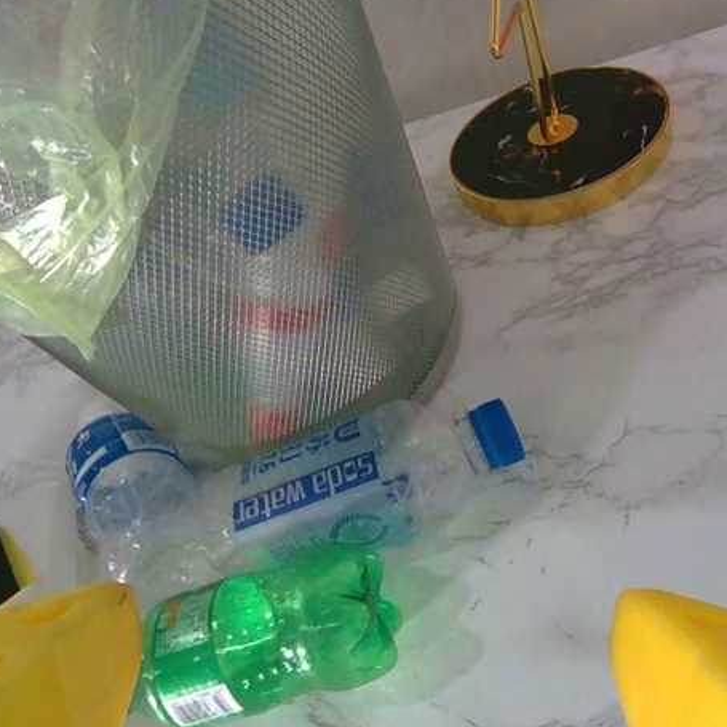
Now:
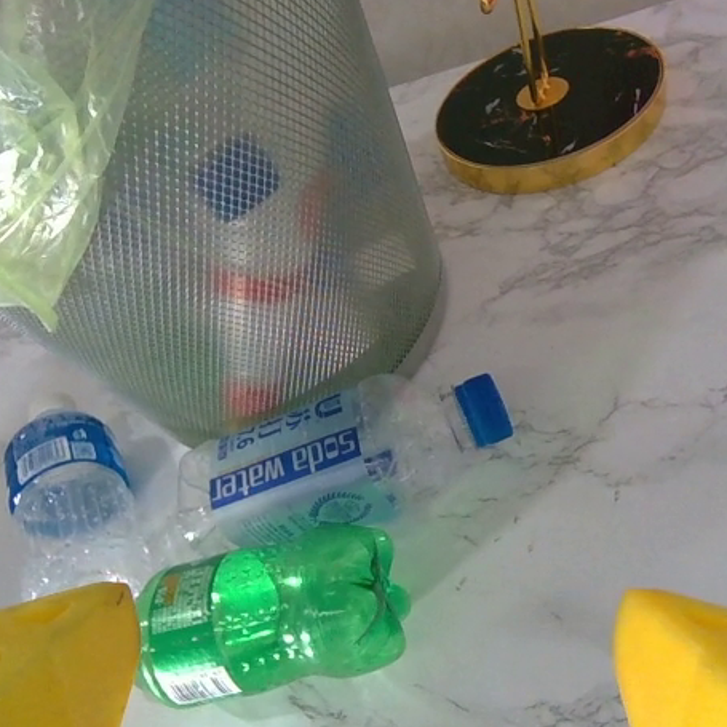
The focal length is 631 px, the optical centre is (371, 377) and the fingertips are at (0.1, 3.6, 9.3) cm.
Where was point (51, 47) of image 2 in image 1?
[100, 105]
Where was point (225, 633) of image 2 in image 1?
[227, 653]
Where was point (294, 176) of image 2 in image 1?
[316, 214]
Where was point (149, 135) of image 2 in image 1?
[184, 179]
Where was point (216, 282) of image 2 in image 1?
[242, 313]
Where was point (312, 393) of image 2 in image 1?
[331, 419]
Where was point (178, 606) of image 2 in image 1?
[180, 629]
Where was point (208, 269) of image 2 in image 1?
[235, 301]
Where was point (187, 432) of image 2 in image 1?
[212, 456]
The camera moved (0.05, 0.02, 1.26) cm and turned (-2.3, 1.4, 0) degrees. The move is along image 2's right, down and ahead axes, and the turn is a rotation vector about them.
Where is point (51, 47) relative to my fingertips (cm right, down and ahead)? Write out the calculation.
Same point in image 1: (100, 105)
Lens distortion: small
Corrected for the turn = (100, 105) rotated by (2.3, -1.4, 0) degrees = (76, 71)
Shift in x = 76 - 51 = 25 px
Pixels from centre = 76 - 371 = -295 px
Depth = (focal length · move right - pixels from centre · move ahead) / shift = (631 · 0.05 - (-295) · 1.26) / 25 = (31.55 - (-371.7)) / 25 = 403.25 / 25 = 16.1 cm
Right of the camera ≈ -8.2 cm
Down from the camera ≈ -8.5 cm
From the fingertips = (right, down, depth) - fingertips = (-8.2, -8.5, 16.1) - (0.1, 3.6, 9.3) = (-8.3, -12.1, 6.8) cm
Would closing now pinch that exact spot? no
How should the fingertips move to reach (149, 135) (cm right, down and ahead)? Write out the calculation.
Same point in image 1: (184, 179)
Lens distortion: small
Corrected for the turn = (184, 179) rotated by (2.3, -1.4, 0) degrees = (164, 149)
Shift in x = 164 - 149 = 15 px
Pixels from centre = 164 - 371 = -207 px
Depth = (focal length · move right - pixels from centre · move ahead) / shift = (631 · 0.05 - (-207) · 1.26) / 15 = (31.55 - (-260.82)) / 15 = 292.37 / 15 = 19.5 cm
Right of the camera = (x - centre x) · depth / focal length = (149 - 371) · 19.5 / 631 = -6.9 cm
Down from the camera = (y - centre y) · depth / focal length = (135 - 377) · 19.5 / 631 = -7.5 cm
From the fingertips = (right, down, depth) - fingertips = (-6.9, -7.5, 19.5) - (0.1, 3.6, 9.3) = (-7.0, -11.1, 10.2) cm
Would closing now pinch that exact spot? no
